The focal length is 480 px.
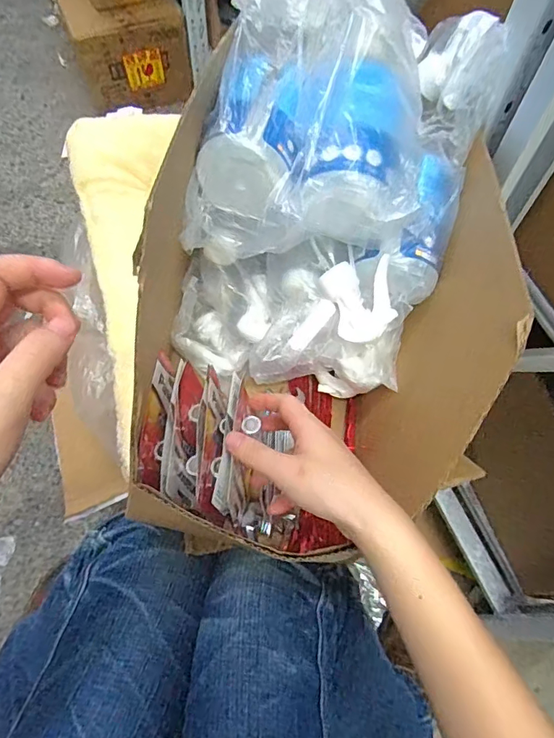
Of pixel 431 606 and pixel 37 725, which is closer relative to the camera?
pixel 431 606

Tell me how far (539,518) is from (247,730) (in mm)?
478

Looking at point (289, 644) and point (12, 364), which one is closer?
point (12, 364)

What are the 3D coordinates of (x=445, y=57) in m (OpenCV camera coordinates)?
(0.137, -0.253, 0.387)

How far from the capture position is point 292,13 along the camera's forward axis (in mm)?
359

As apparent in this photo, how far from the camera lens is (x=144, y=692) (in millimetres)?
386

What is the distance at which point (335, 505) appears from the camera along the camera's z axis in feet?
0.96

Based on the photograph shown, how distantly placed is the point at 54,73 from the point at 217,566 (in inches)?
61.38

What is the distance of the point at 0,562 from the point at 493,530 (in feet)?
2.58

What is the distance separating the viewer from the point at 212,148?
13.94 inches

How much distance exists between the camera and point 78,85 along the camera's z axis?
54.06 inches

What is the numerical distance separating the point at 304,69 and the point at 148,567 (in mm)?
429

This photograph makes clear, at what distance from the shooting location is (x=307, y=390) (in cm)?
49.3

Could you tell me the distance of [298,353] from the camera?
1.332ft

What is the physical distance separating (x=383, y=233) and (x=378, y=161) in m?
0.06

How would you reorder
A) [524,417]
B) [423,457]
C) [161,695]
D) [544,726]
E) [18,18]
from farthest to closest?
[18,18]
[524,417]
[161,695]
[423,457]
[544,726]

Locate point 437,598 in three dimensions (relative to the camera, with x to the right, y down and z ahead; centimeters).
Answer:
(9.0, 12.9, 26.7)

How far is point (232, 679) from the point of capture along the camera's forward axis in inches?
15.13

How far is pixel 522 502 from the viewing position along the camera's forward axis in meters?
0.67

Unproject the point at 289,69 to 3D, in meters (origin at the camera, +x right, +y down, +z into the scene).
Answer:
(0.010, -0.225, 0.358)

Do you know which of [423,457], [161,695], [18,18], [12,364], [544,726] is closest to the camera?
[12,364]

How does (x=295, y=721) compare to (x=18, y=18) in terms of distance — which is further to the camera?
(x=18, y=18)

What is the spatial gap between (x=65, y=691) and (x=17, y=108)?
150.6 centimetres
